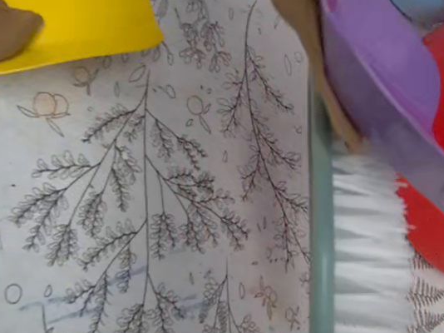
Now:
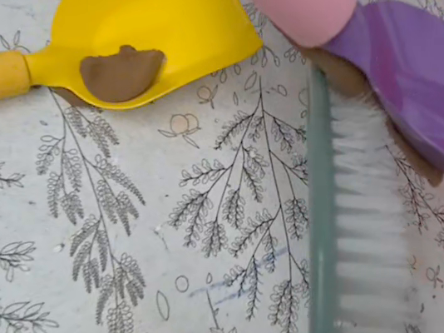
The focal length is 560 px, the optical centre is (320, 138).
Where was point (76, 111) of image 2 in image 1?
out of view
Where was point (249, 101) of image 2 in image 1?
[132, 95]
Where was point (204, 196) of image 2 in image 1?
[59, 194]
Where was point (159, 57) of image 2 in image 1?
[36, 21]
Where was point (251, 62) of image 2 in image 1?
[142, 54]
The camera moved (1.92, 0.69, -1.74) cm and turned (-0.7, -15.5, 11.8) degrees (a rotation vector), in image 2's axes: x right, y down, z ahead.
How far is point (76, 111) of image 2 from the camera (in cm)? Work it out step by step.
Same point in image 1: out of view, so can't triangulate
Estimated depth: about 25.0 cm
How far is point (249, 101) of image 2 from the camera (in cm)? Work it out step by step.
Same point in image 1: (132, 95)
Lens distortion: small
Without the rotation = (132, 95) rotated by (0.7, 15.5, -11.8) degrees = (284, 113)
Disparity in x = 284 - 249 = 35 px
Pixels from centre = 284 - 320 = -36 px
Depth = (focal length * move right - pixels from centre * move ahead) / disparity = (560 * 1.92 - (-36) * (-1.74)) / 35 = (1075.2 - 62.64) / 35 = 1012.56 / 35 = 28.9 cm
